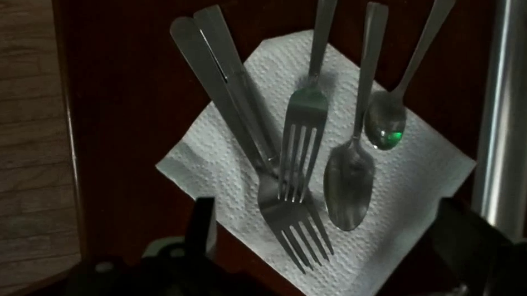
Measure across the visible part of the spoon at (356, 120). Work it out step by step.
Real span: about 16.0 cm
Endpoints: (341, 229), (373, 3)
Span in the image = sqrt((373 - 341)^2 + (229 - 3)^2) = 228 px
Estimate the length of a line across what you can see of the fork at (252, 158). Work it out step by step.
Real span: about 18.7 cm
Endpoints: (170, 29), (320, 263)
Span in the image = sqrt((320 - 170)^2 + (263 - 29)^2) = 278 px
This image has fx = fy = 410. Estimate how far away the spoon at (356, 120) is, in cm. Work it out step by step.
Distance = focal length * real span / span in the image = 410 * 16.0 / 228 = 28.8 cm
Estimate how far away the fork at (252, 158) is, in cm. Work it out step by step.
Distance = focal length * real span / span in the image = 410 * 18.7 / 278 = 27.6 cm
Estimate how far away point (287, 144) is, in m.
0.272
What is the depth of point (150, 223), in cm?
27.1
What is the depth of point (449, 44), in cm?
28.8
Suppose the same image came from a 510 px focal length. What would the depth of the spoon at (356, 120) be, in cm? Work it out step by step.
Distance = focal length * real span / span in the image = 510 * 16.0 / 228 = 35.8 cm
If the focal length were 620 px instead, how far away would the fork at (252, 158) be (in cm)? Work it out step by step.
Distance = focal length * real span / span in the image = 620 * 18.7 / 278 = 41.7 cm
